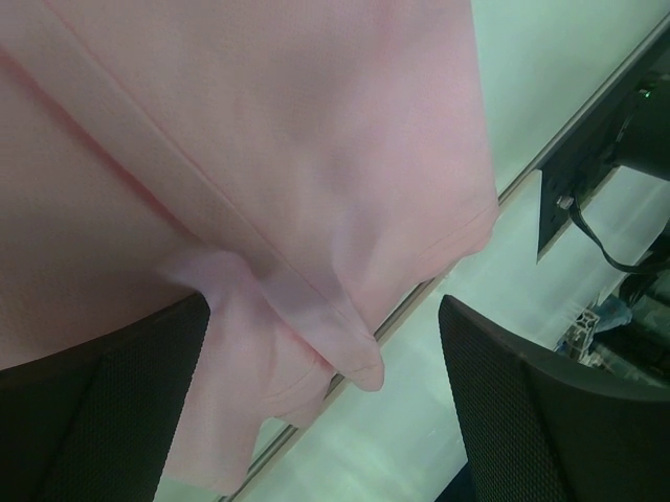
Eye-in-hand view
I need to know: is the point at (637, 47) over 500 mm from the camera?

No

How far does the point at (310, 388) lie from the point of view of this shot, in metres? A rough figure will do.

About 0.21 m

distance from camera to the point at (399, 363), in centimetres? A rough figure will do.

About 28 cm

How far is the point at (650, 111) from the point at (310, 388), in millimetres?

About 295 mm

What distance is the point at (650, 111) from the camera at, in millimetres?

About 282 mm

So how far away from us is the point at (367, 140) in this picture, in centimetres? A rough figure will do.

About 16 cm

